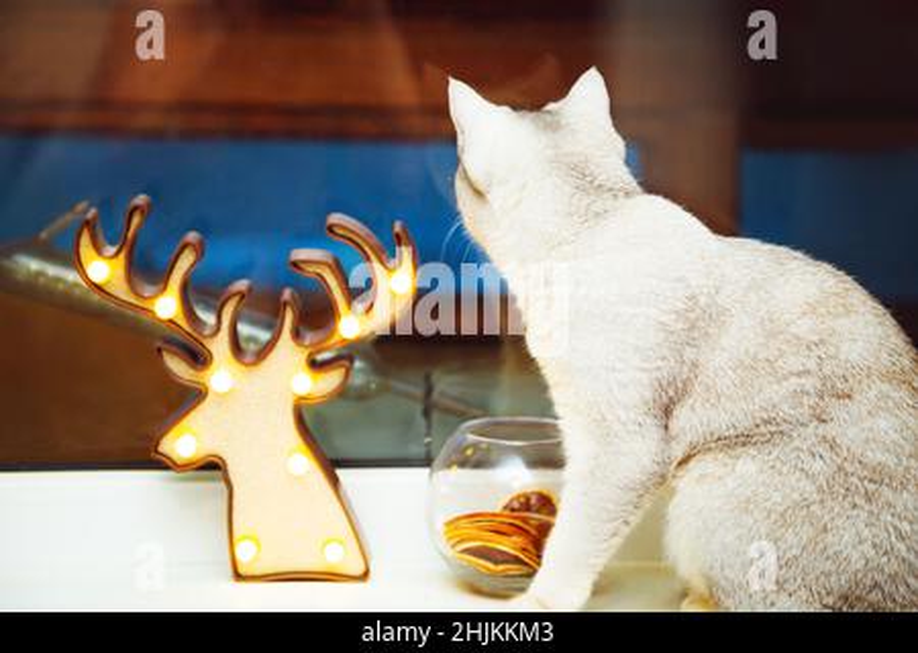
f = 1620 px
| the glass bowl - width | 10 centimeters |
